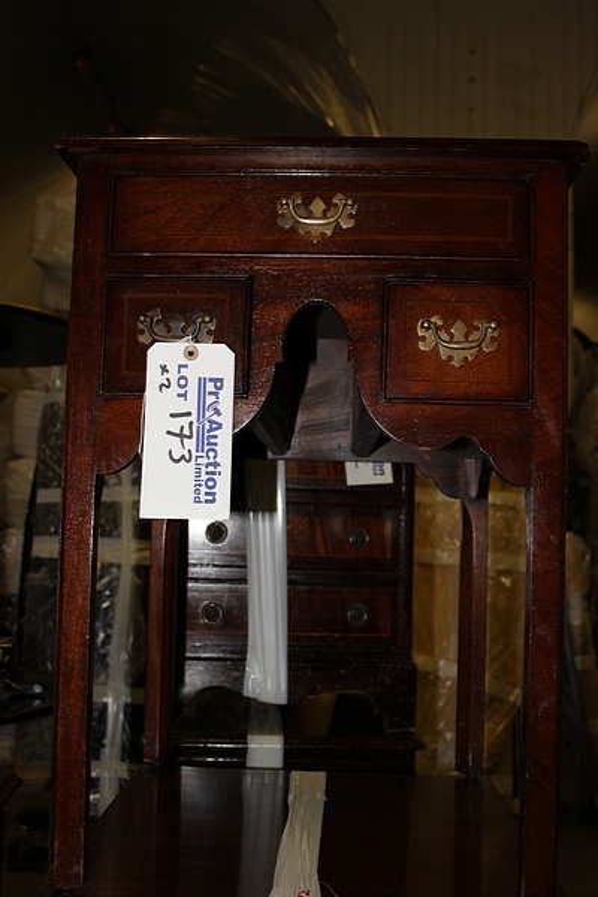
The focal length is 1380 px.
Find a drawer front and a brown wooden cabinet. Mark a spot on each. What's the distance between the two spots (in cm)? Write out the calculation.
Drawer front: at (314, 205), depth ≈ 116.1 cm
Brown wooden cabinet: at (319, 613), depth ≈ 168.5 cm
Gap in the image plane ≈ 40.7 cm
Depth gap = 168.5 - 116.1 = 52.4 cm
Straight-line distance = sqrt(gap in the image plane^2 + depth gap^2) = sqrt(40.7^2 + 52.4^2) = 66.3 cm
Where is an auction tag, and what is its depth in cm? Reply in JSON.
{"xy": [187, 431], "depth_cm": 112.9}
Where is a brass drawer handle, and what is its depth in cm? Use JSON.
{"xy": [458, 340], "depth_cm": 114.2}
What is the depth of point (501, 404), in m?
1.141
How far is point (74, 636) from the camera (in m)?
1.138
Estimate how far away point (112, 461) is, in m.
1.145
